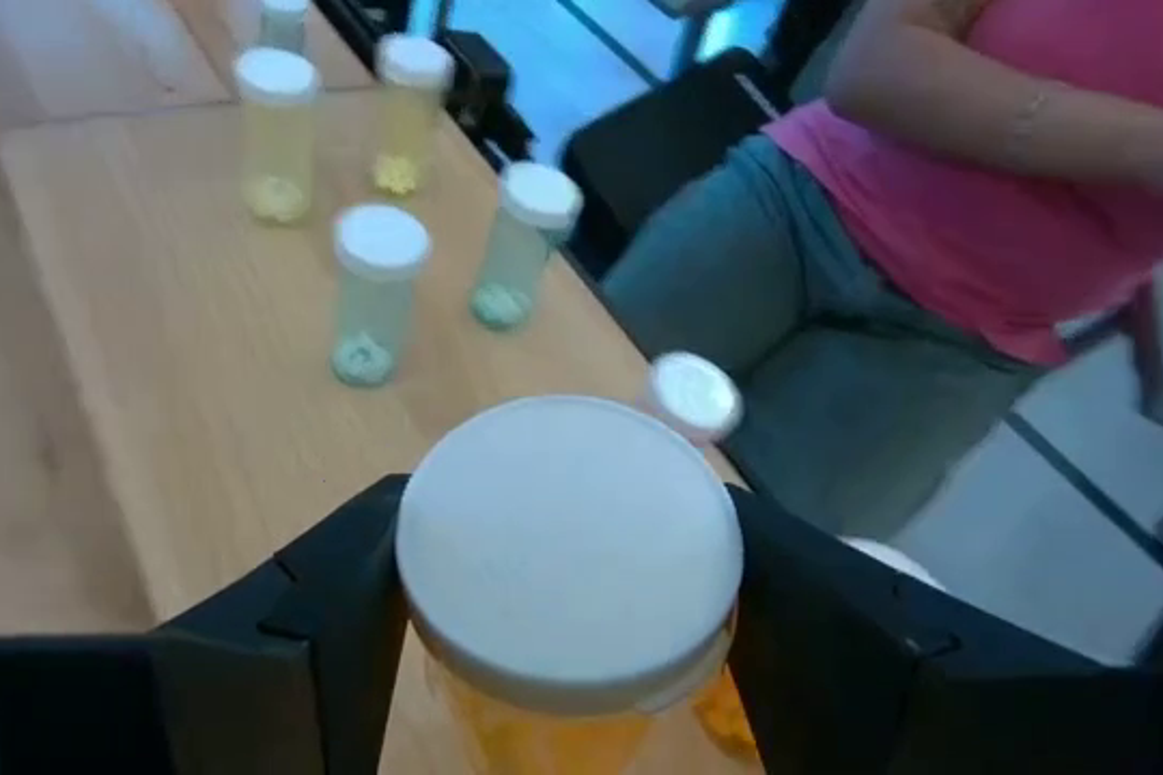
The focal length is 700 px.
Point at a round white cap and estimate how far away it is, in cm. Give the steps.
Location: (571, 537)
Opposite edges: (397, 556), (741, 556)
Size in pixels = 741 - 397 = 344 px
Physical size ≈ 4.3 cm
Distance from the camera = focal length × physical size / size in pixels = 700 × 4.3 / 344 = 8.8 cm
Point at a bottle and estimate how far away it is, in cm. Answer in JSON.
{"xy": [543, 201], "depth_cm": 23.2}
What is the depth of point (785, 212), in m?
0.691
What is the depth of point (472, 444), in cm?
10.0
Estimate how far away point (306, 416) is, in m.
0.233
